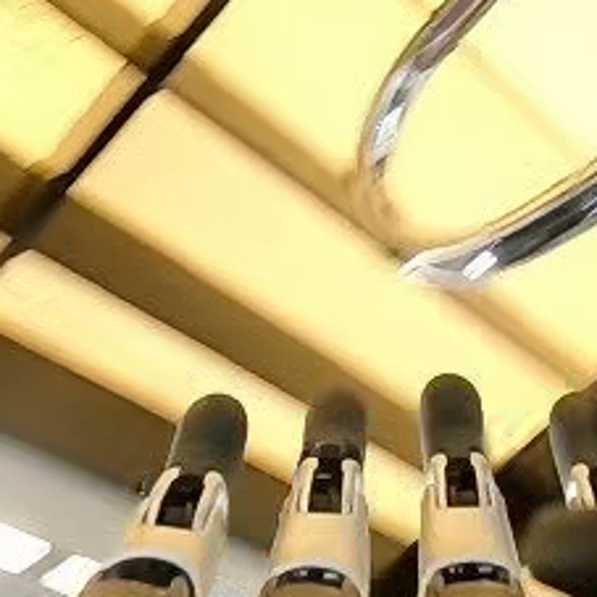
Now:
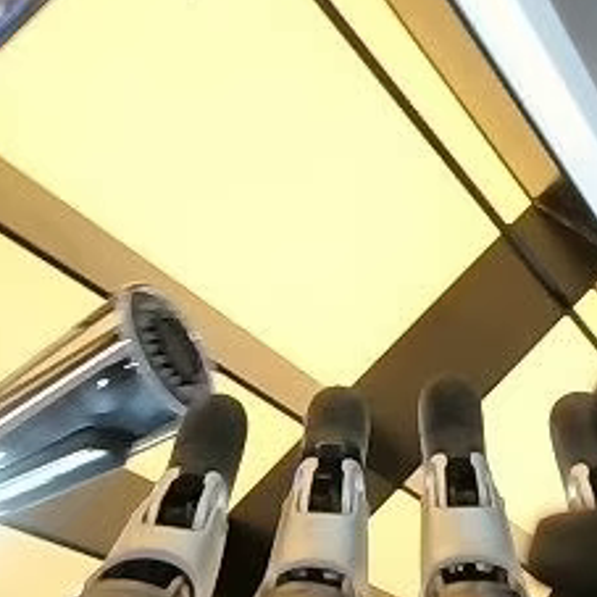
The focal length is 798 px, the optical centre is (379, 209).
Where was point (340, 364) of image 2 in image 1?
out of view
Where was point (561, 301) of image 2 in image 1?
out of view
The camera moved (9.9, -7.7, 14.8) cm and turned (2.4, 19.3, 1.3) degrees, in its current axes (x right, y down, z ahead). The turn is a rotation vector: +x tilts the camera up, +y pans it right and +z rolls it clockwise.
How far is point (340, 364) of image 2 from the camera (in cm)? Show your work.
In image 1: out of view, so can't triangulate
Depth by eye ~ 67.0 cm
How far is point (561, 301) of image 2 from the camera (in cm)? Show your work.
In image 1: out of view, so can't triangulate
Depth by eye ~ 64.3 cm
